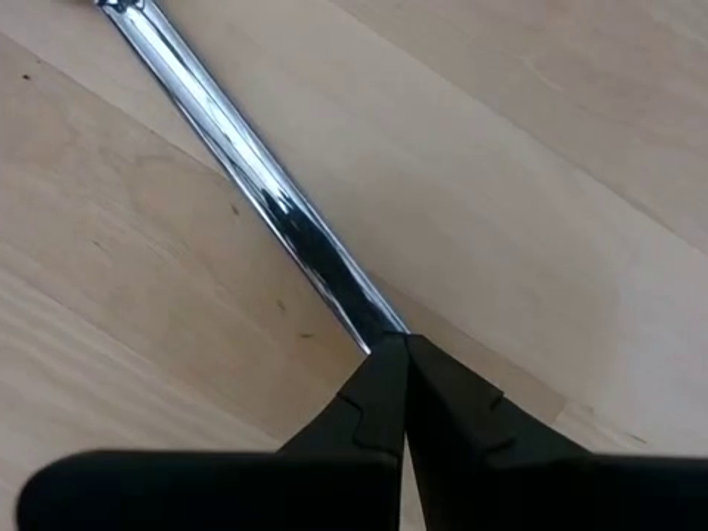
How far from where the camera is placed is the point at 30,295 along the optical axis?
0.097 meters

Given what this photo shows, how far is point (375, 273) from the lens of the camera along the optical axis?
9.8 cm

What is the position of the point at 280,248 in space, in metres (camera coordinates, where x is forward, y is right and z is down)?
(0.095, -0.015, -0.003)

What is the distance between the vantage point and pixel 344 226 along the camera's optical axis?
97mm

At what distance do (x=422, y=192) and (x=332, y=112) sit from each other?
2.4 centimetres

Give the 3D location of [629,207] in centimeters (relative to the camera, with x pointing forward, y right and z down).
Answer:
(9.8, 5.7, -1.2)

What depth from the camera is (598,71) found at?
0.096 meters

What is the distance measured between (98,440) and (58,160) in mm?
59

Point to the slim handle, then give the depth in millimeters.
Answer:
[272, 207], 95 millimeters

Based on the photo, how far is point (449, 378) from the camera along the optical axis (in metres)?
0.080

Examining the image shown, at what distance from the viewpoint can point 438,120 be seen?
96 millimetres

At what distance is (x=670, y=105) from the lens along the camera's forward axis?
0.317 feet

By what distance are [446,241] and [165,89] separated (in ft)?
0.206

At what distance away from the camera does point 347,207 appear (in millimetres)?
97

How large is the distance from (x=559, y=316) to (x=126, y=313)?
0.090 meters
